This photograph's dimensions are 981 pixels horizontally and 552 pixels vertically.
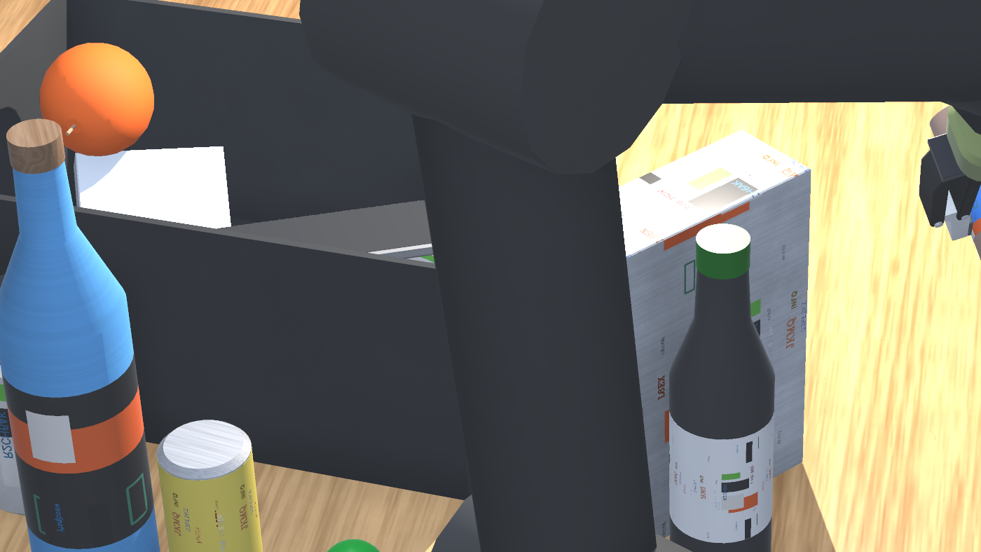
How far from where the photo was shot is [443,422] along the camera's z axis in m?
1.72

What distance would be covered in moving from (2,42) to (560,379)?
1.12 meters

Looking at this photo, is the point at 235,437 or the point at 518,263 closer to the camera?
the point at 518,263

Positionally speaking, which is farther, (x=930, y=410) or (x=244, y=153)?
(x=244, y=153)

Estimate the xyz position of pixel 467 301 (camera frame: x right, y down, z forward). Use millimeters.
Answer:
(-10, 11, 1223)

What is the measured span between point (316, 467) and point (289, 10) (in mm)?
607

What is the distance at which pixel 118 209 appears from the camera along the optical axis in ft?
6.18

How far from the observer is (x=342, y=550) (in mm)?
1655

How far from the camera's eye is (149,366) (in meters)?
1.78

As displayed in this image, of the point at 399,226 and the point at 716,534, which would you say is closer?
the point at 716,534

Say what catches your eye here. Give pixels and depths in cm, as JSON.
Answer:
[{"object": "bottle", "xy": [69, 370], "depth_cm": 159.3}]

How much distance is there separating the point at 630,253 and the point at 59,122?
0.46 m

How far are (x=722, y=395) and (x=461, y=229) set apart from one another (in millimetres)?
427

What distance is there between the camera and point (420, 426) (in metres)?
1.73

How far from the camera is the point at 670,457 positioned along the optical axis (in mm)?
1641

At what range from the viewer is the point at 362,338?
1.71 metres

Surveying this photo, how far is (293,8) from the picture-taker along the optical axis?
2.29 m

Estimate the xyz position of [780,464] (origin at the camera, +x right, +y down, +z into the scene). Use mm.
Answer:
(179, 116, 1756)
